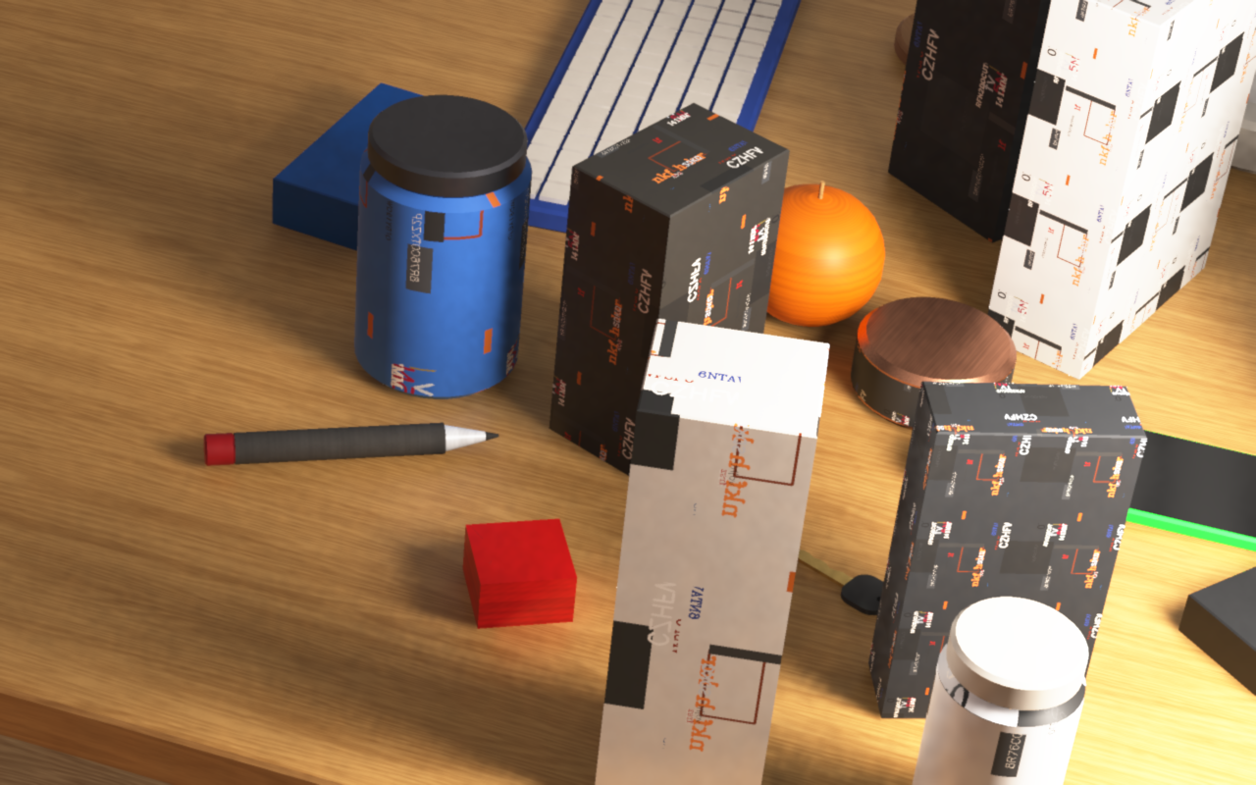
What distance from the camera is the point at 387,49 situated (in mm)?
1667

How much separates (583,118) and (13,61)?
1.158ft

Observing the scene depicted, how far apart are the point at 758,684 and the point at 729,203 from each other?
280 mm

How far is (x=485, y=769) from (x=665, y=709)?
3.84 inches

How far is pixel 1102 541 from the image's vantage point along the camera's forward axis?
115.0cm

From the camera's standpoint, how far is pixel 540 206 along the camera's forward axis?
150.6 cm

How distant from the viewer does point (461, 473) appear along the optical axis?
4.340ft

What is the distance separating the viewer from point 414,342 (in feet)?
4.411

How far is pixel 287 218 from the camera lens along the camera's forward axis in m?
1.485

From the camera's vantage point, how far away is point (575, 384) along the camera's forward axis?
133.0cm

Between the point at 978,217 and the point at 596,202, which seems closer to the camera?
the point at 596,202

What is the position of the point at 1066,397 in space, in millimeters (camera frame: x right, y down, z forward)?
(189, 2, 1135)

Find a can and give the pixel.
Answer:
[925,352]

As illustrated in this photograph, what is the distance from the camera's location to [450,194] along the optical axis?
1.295 m

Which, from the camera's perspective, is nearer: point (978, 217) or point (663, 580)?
point (663, 580)

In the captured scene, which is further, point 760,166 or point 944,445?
point 760,166

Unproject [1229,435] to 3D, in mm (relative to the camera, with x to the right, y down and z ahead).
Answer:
(321, 23, 1408)

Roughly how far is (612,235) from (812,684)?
0.772ft

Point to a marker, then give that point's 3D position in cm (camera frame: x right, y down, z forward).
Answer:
[337, 443], at (-14.5, 2.5, 131.3)
